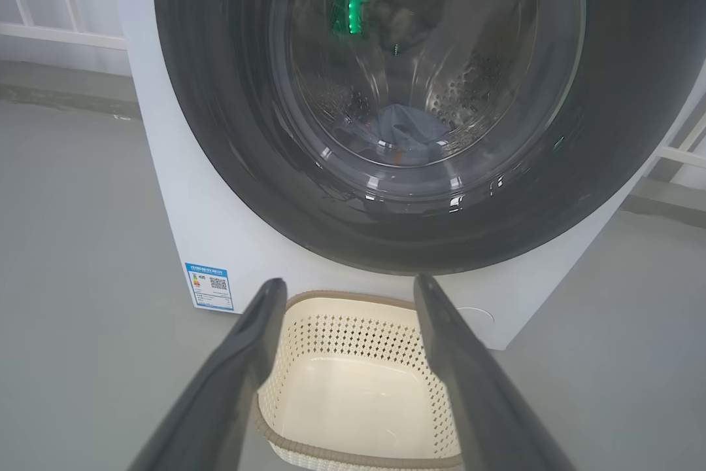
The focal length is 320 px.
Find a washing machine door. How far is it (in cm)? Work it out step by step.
Location: (235, 163)
Edge pixels: (195, 137), (661, 137)
Size in the image = 661 - 195 = 466 px
Actual size ≈ 45.6 cm
Distance from the camera = focal length · actual size / size in the image = 320 · 45.6 / 466 = 31.3 cm
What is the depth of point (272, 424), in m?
0.438
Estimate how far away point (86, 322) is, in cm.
51.8
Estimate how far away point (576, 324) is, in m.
0.697
